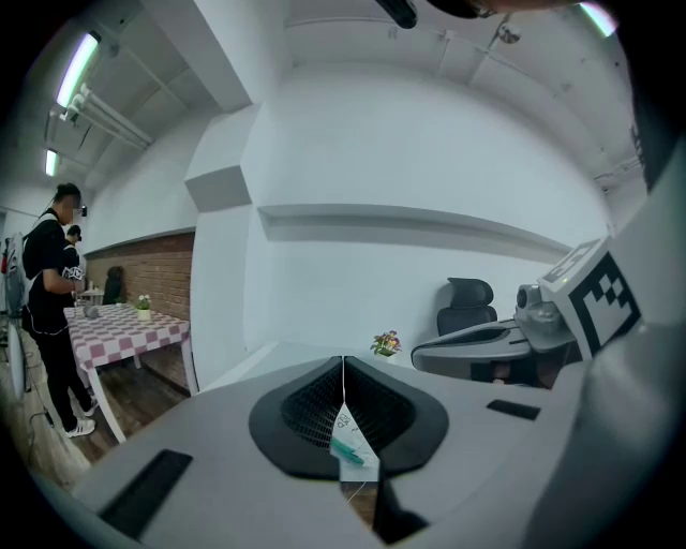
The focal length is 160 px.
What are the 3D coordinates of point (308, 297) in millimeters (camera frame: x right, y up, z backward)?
(-189, -124, -873)

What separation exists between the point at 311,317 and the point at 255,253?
1.507 feet

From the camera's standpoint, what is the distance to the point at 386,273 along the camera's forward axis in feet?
2.842

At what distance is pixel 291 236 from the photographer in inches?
35.29

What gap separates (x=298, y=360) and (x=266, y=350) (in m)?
0.195

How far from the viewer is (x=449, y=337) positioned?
0.153 meters

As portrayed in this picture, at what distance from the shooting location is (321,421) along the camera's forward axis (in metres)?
0.074

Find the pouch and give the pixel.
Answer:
(346, 433)

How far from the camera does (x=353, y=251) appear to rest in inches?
34.59

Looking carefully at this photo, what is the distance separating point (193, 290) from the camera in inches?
28.77

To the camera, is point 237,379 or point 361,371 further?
point 237,379

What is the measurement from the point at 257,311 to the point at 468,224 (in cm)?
132.7

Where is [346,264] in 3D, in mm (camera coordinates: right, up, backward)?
(23, 59, -876)

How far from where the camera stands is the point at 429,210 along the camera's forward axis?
0.735 meters

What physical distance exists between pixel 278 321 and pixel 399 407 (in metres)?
0.930

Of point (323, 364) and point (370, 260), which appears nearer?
point (323, 364)

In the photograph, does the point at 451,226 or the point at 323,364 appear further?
the point at 451,226

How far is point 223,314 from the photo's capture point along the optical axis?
70.9 centimetres
